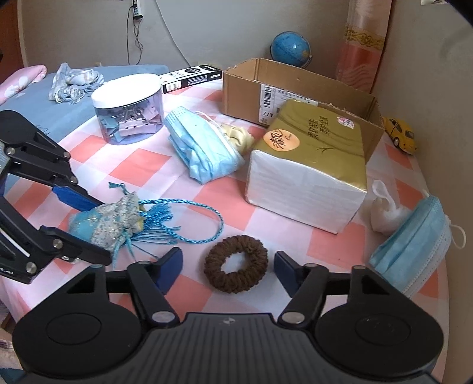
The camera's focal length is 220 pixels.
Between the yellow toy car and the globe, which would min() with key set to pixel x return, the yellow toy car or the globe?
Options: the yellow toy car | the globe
the globe
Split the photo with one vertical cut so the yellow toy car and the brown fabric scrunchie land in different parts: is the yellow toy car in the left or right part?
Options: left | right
right
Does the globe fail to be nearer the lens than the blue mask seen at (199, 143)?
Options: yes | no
yes
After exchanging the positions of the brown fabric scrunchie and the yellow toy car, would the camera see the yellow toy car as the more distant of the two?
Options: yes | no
no
